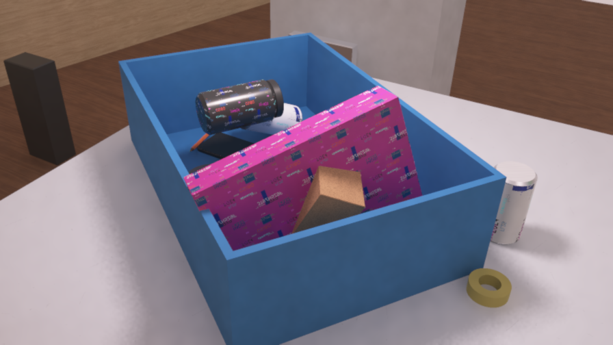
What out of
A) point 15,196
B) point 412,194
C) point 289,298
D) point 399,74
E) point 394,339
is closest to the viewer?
point 289,298

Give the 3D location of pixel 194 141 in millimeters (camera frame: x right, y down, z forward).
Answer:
(-226, -63, 1173)

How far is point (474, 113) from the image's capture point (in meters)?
1.309

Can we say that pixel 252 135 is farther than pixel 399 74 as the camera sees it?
No

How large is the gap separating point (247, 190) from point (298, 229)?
0.299 feet

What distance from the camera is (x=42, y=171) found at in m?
2.483

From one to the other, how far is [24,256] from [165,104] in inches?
16.08

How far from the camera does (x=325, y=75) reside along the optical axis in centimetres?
119.2

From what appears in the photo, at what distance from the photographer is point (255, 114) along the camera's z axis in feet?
3.353

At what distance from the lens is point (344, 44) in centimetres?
223.8

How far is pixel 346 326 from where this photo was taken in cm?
78.3

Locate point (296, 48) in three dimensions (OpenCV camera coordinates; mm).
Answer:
(-21, -261, 1227)

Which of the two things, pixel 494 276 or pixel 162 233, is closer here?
pixel 494 276

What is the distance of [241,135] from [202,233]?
19.43 inches

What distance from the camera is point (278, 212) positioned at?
754mm

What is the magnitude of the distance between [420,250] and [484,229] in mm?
110

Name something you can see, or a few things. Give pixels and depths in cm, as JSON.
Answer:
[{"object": "can", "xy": [514, 201], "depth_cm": 88.1}, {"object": "jar", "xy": [239, 106], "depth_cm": 100.4}]

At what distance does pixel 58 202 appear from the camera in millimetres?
998
